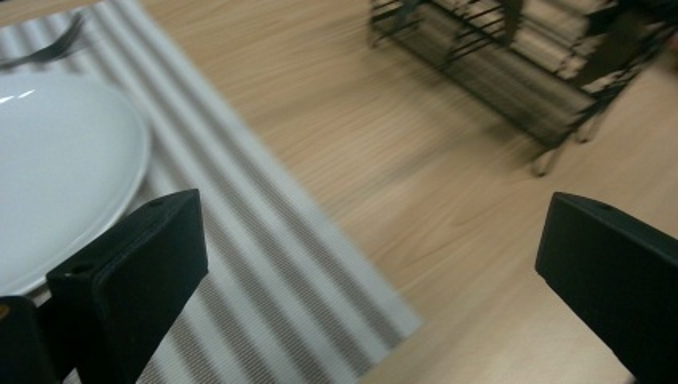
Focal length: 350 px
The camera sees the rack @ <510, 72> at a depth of 33.3cm.
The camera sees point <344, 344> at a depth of 19.3cm.
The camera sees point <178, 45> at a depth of 34.0cm.
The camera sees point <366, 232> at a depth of 23.3cm.
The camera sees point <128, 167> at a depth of 23.7cm.
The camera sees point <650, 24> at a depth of 22.4cm.
